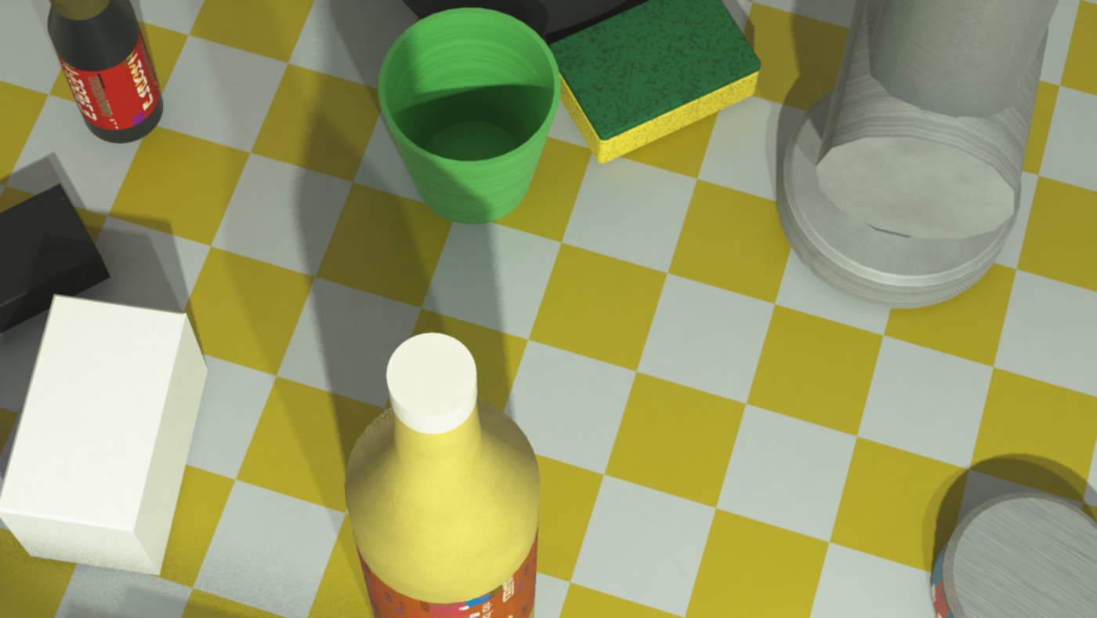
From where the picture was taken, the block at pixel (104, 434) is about 88.3 cm away.
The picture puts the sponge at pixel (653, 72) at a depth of 101.2 cm.
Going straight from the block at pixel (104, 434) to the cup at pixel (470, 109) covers 26.6 cm.
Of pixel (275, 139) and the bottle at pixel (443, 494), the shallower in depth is the bottle at pixel (443, 494).
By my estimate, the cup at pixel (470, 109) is 102.2 cm from the camera.
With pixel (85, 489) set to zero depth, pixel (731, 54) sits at 14.5 cm.
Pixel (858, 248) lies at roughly 97.1 cm from the camera.
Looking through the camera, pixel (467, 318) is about 99.0 cm away.
